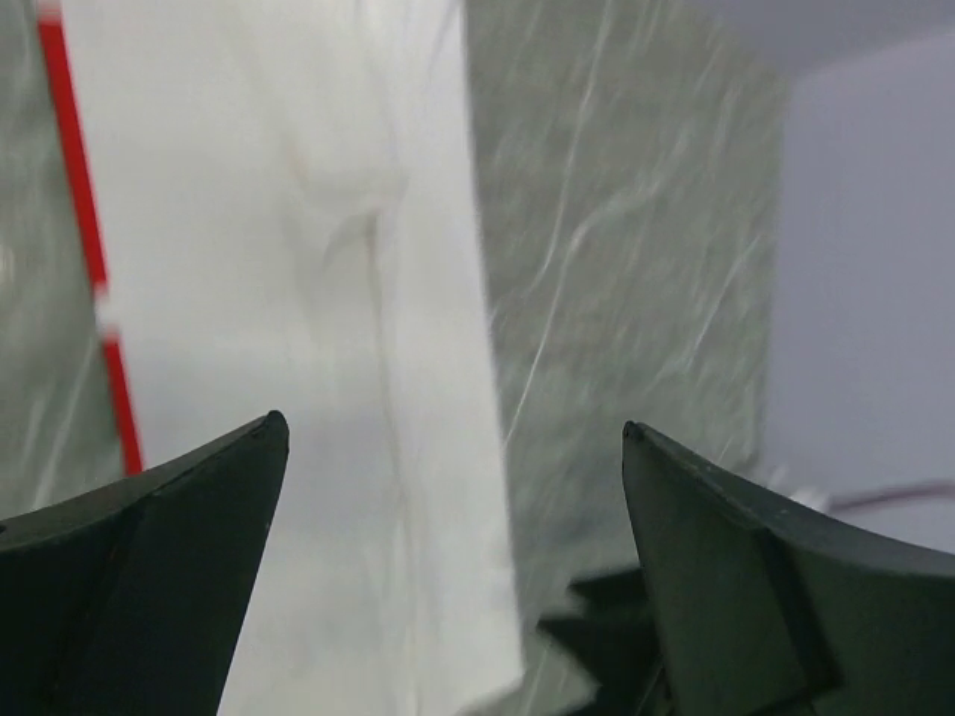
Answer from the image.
[request] Poking the red strip at (x=48, y=26) so it moves away from the image's vertical centre line: left or right side?
[reply] right
[request] If the centre marker had to be moved to sit on the white fabric at (x=276, y=145), should the marker go left or right?
[reply] left
[request] Seen from the wrist camera, if the gripper carried a box over to the red strip at (x=48, y=26), which way would the gripper move, right or left?
[reply] left
